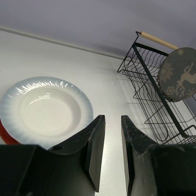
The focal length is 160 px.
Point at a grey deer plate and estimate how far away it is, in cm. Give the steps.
Location: (181, 73)
Edges: (178, 101), (184, 47)
Apparent span = √((184 - 178)² + (101 - 47)²) = 54 px
Real span ≈ 19.4 cm
Distance from the camera = focal length · real span / apparent span = 160 · 19.4 / 54 = 57.5 cm
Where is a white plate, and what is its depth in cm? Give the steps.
Location: (44, 112)
Edges: (7, 132), (78, 88)
Apparent span = √((78 - 7)² + (132 - 88)²) = 84 px
Real span ≈ 20.3 cm
Distance from the camera = focal length · real span / apparent span = 160 · 20.3 / 84 = 38.7 cm
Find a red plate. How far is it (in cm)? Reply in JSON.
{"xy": [1, 126], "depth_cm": 33.8}
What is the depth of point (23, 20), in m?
0.57
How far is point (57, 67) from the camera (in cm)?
55.4
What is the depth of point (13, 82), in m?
0.43
